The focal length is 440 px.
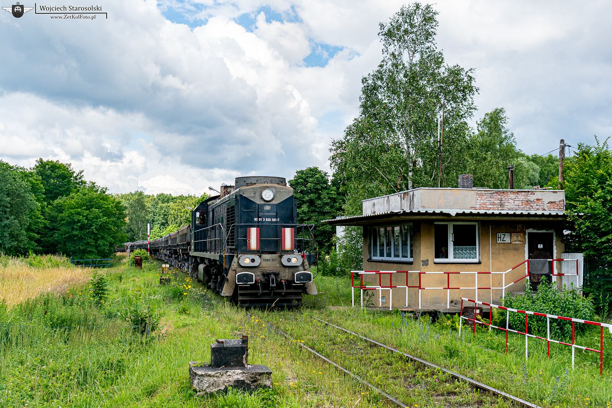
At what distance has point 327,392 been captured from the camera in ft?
19.4

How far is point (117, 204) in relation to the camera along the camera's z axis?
43281 millimetres

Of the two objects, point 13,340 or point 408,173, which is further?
point 408,173

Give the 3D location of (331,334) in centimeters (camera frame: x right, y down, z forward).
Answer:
(55, 281, 952)

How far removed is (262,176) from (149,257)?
3101 cm

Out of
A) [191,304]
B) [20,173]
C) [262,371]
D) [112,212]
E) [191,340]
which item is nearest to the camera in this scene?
[262,371]

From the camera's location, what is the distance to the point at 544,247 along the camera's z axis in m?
13.7

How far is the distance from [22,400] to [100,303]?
6068 mm

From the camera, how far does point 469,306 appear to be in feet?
39.0

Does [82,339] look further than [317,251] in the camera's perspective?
No

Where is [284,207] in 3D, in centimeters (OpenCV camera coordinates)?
(-69, 10, 1389)

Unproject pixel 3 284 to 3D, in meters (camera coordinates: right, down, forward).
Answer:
(-9.55, 2.53, 13.91)

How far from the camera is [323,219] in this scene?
3994cm

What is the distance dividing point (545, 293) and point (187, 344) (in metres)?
9.10

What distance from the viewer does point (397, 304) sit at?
1396 cm

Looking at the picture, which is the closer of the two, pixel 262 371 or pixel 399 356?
pixel 262 371

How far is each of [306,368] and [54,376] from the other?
3568mm

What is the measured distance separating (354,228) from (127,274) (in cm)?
1323

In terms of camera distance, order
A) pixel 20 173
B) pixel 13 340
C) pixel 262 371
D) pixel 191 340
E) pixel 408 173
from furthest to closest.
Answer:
1. pixel 20 173
2. pixel 408 173
3. pixel 191 340
4. pixel 13 340
5. pixel 262 371

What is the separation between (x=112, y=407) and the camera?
205 inches

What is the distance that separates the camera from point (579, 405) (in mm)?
5637

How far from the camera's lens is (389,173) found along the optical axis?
2361 cm

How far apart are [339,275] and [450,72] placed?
12.9 meters
